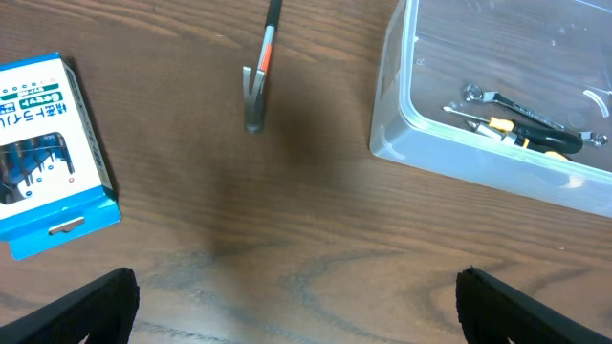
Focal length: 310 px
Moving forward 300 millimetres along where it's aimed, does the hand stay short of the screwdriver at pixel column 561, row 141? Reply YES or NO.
NO
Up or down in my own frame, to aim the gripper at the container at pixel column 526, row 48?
Up
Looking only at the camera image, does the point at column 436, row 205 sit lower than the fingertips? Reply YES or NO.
NO
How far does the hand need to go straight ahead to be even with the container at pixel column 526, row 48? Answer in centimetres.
32.5 centimetres
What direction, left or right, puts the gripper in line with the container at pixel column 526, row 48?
Right
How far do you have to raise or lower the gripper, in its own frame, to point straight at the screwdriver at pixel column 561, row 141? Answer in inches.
1.5 inches down
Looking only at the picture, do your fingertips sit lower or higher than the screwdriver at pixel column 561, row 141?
Lower
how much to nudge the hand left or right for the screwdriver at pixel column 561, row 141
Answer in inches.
10.3 inches to the right
